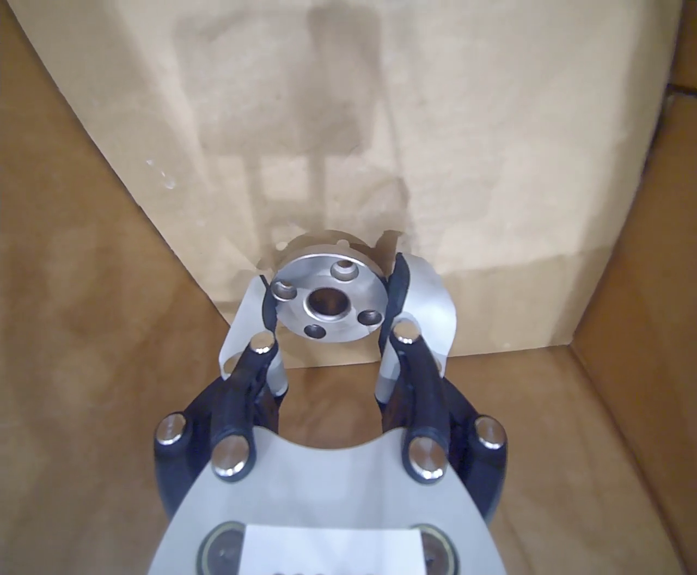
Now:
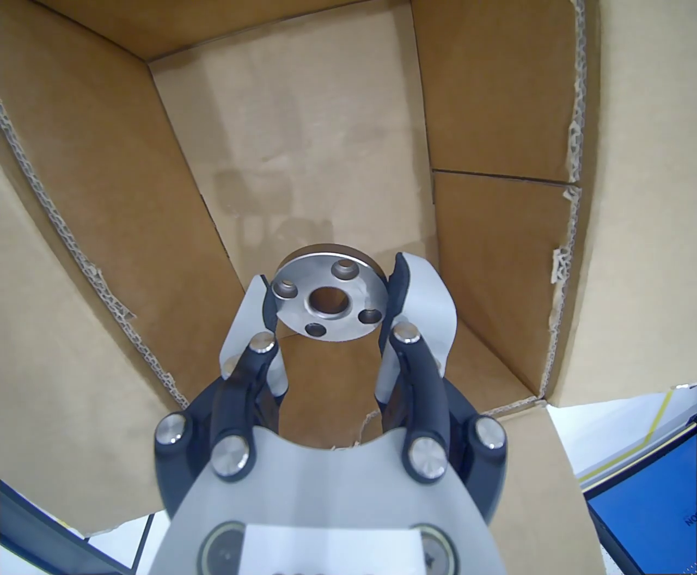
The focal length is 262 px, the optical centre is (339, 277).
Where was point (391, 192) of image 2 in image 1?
[547, 138]
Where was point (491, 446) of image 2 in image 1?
on the gripper
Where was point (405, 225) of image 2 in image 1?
[552, 222]
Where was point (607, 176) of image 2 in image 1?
out of view
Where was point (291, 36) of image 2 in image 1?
out of view
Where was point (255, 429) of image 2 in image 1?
on the gripper
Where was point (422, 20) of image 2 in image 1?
out of view
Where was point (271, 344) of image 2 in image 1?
on the gripper
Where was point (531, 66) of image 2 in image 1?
out of view
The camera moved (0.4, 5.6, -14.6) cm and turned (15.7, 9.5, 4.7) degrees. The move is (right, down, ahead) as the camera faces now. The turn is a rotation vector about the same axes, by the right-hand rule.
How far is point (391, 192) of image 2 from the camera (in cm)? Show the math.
Same point in image 1: (547, 138)
Lens distortion: too large to triangulate
Depth ≈ 25.8 cm
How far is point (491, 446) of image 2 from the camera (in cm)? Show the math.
Same point in image 1: it moves with the camera, so can't triangulate
Depth ≈ 6.3 cm
